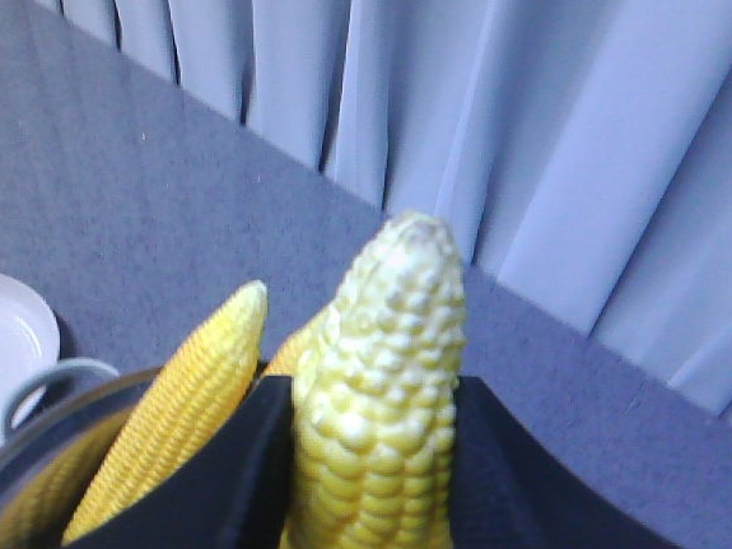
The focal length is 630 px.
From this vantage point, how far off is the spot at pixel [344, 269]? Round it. About 62 centimetres.
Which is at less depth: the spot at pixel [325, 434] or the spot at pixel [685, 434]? Looks like the spot at pixel [325, 434].
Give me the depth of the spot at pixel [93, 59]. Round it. I'd say 84 centimetres.
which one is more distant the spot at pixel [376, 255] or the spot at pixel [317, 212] The spot at pixel [317, 212] is further.
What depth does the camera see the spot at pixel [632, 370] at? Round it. It's roughly 58 centimetres from the lens.
